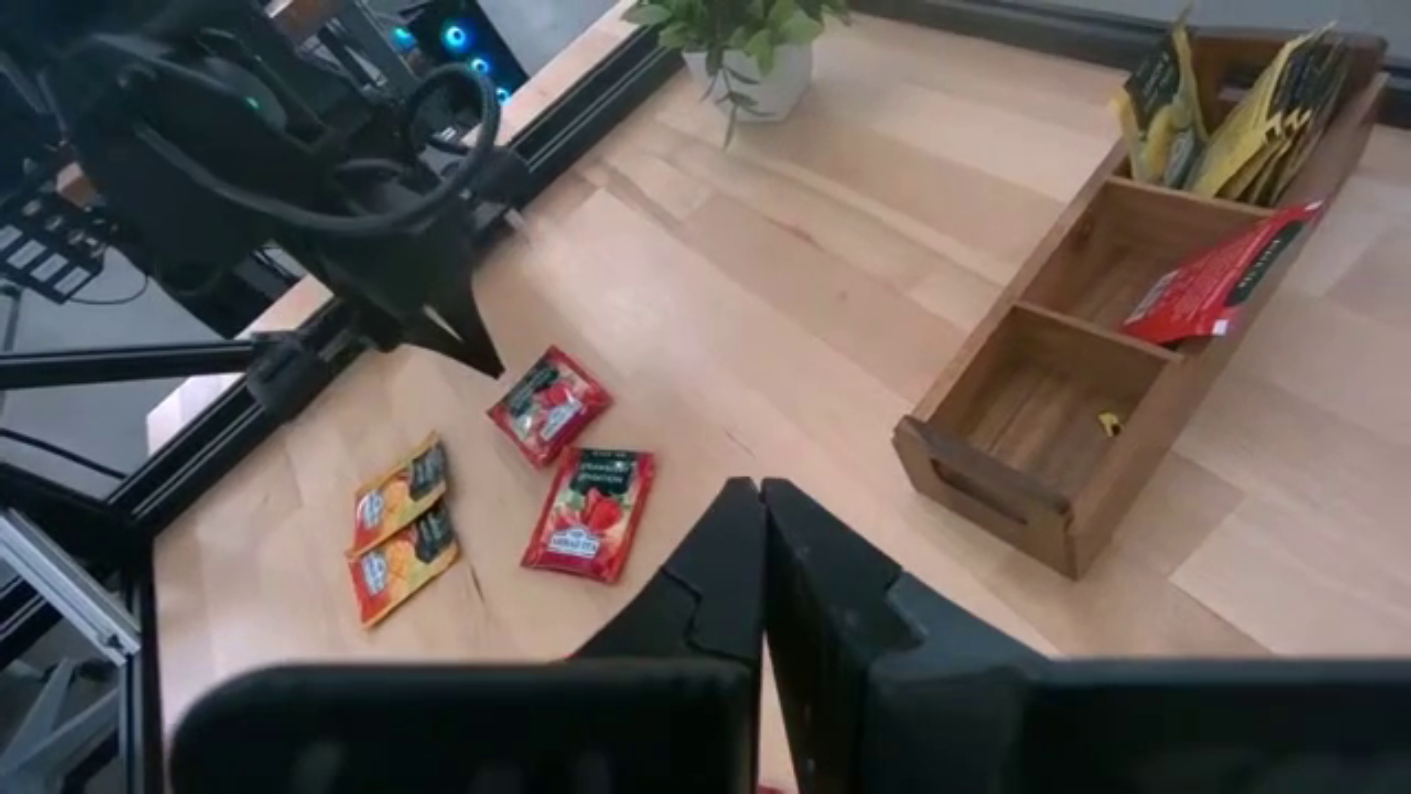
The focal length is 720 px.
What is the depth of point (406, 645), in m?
0.413
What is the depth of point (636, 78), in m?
0.629
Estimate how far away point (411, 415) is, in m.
0.531
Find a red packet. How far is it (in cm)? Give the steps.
Position in the image: (596, 503)
Endpoints: (569, 572), (611, 451)
Span in the image = √((611 − 569)² + (572 − 451)²) = 128 px
True span ≈ 7.3 cm
Depth = focal length × true span / span in the image = 720 × 7.3 / 128 = 41.1 cm
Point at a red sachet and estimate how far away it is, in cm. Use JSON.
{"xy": [1193, 305], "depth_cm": 27.4}
